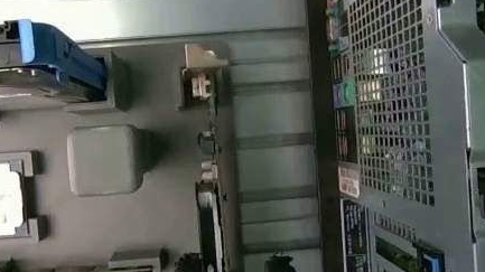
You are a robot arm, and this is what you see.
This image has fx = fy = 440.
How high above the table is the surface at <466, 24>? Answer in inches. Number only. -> 5.9
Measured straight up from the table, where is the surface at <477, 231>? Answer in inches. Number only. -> 6.5
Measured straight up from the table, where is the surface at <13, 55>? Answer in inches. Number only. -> 6.2
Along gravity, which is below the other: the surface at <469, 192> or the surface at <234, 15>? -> surface at <234, 15>
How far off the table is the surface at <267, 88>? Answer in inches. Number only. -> 0.0
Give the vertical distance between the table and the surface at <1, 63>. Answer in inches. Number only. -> 6.2
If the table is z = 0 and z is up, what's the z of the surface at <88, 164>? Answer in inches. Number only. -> 5.8
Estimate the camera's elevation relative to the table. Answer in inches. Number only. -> 12.9
